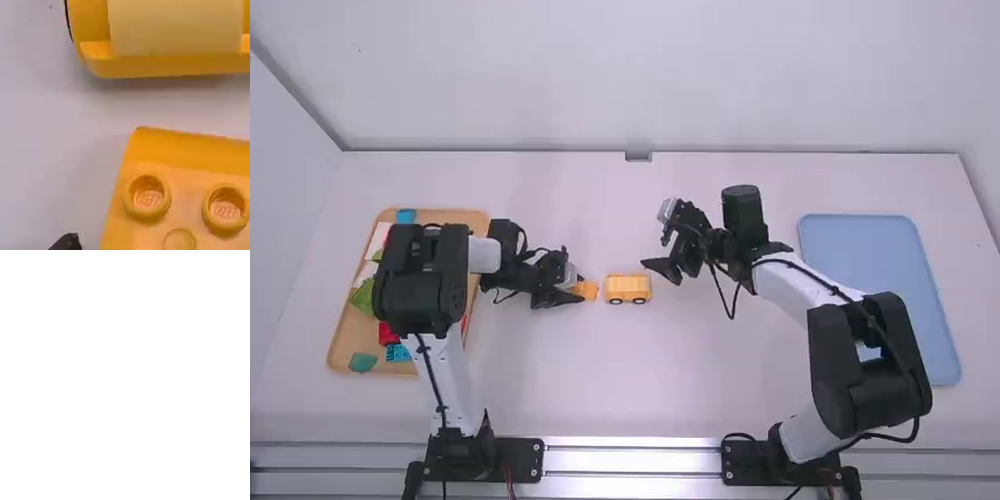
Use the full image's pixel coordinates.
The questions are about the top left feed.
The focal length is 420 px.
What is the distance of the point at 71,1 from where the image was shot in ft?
0.347

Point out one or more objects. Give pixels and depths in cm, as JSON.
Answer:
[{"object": "yellow block", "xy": [181, 241], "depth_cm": 8.3}]

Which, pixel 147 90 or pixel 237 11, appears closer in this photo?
pixel 237 11

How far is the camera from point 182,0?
9.7 centimetres

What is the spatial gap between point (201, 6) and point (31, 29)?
6.5 centimetres

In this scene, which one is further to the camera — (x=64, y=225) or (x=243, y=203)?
(x=64, y=225)

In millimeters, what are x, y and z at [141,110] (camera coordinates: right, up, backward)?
(5, 4, -121)

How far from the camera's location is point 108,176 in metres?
0.114

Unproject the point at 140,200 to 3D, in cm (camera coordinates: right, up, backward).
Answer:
(0.3, -1.6, -8.9)

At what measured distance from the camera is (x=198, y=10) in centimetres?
9.7

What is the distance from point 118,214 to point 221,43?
48mm

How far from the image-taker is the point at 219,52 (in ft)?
0.341

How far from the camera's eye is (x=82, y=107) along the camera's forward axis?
0.124 metres

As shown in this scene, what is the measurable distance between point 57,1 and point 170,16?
59 mm

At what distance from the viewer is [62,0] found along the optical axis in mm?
145

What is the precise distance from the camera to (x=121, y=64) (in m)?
0.110

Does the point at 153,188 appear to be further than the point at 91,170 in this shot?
No
